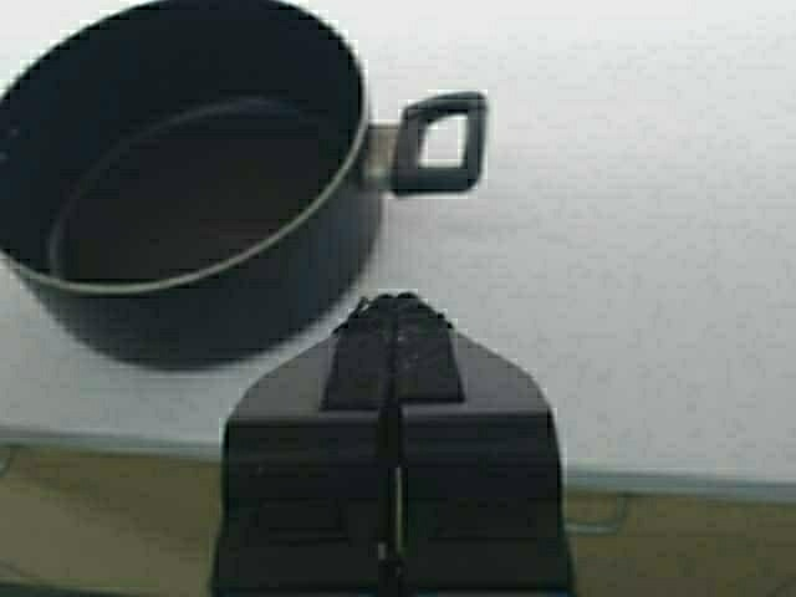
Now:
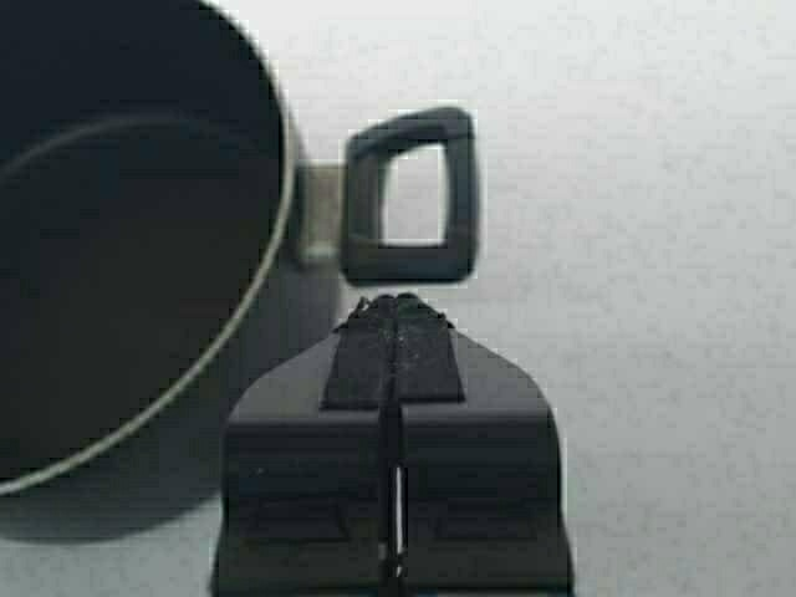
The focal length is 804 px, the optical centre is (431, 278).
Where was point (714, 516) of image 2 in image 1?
[640, 376]
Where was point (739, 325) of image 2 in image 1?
[669, 262]
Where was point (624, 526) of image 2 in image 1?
[579, 379]
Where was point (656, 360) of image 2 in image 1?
[610, 280]
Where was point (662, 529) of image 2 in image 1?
[604, 381]
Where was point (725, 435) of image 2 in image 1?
[653, 328]
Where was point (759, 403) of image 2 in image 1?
[678, 310]
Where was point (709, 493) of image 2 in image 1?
[638, 362]
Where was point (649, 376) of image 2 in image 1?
[604, 289]
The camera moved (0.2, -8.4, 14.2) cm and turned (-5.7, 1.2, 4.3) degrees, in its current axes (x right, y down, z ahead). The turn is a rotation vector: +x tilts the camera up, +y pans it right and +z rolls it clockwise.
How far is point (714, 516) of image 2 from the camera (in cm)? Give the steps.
In image 1: (640, 376)
Lens distortion: small
Corrected for the turn = (640, 376) rotated by (5.7, -1.2, -4.3) degrees = (625, 280)
Shift in y = 280 - 516 = -236 px
Pixels from centre = 280 - 278 = 2 px
Depth = (focal length * move down - pixels from centre * move ahead) / shift = (804 * (-8.4) - 2 * 14.2) / (-236) = (-6753.6 - 28.4) / (-236) = -6782 / (-236) = 28.7 cm
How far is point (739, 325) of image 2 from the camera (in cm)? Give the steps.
In image 1: (669, 262)
Lens distortion: small
Corrected for the turn = (669, 262) rotated by (5.7, -1.2, -4.3) degrees = (648, 165)
Shift in y = 165 - 325 = -160 px
Pixels from centre = 165 - 278 = -113 px
Depth = (focal length * move down - pixels from centre * move ahead) / shift = (804 * (-8.4) - (-113) * 14.2) / (-160) = (-6753.6 - (-1604.6)) / (-160) = -5149 / (-160) = 32.2 cm
